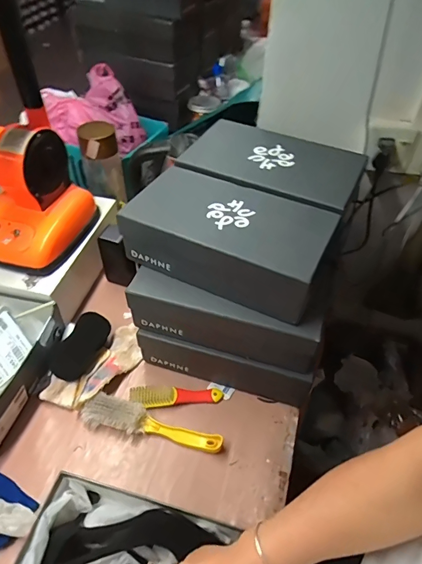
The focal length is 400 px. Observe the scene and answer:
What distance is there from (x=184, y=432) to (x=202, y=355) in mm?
126

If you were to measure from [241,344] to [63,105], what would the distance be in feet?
2.530

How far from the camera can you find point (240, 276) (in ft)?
1.793

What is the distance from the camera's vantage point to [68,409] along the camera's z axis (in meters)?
0.663

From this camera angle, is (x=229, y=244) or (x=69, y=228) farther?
(x=69, y=228)

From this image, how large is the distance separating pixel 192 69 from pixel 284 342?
2.739ft

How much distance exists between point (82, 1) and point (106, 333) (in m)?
0.852

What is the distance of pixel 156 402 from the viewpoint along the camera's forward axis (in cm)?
66.1

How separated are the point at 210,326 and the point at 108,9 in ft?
2.845

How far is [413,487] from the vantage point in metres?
0.339

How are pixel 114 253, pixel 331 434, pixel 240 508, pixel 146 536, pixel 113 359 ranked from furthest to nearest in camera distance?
pixel 331 434 > pixel 114 253 > pixel 113 359 > pixel 240 508 > pixel 146 536

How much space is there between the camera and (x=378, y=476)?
35.3 cm

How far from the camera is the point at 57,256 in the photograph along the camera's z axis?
72.6cm

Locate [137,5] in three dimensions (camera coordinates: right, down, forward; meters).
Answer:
(-0.174, -0.650, 0.930)

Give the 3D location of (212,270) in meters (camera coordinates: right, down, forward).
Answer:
(0.002, -0.017, 0.566)

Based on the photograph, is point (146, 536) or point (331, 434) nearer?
point (146, 536)

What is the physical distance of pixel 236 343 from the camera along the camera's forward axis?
61.4 cm

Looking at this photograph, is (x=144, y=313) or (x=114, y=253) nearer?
(x=144, y=313)

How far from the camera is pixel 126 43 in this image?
1.016m

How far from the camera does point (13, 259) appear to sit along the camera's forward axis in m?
0.702

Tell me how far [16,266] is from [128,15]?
68.6cm

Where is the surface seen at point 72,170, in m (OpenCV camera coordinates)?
(-0.352, -0.282, 1.003)

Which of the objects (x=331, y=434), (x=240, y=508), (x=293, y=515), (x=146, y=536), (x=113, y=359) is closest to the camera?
(x=293, y=515)
